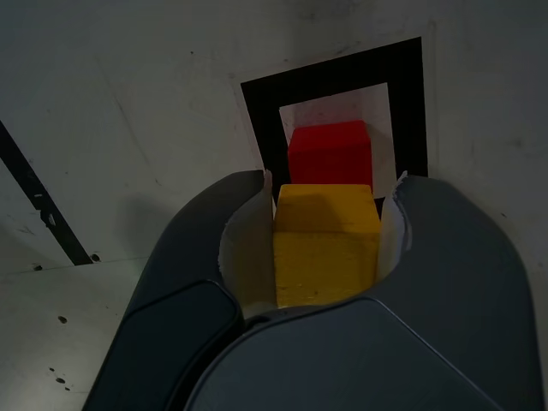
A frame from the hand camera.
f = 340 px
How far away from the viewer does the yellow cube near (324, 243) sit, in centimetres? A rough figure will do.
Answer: 11 centimetres
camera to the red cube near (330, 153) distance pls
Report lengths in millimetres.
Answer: 162 millimetres
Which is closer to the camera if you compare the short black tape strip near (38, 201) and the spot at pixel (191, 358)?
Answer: The spot at pixel (191, 358)
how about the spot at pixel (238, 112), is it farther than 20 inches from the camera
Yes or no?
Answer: No
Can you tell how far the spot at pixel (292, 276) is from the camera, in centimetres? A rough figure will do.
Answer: 12 centimetres
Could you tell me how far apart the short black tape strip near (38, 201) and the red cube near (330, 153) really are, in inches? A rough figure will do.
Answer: 9 inches
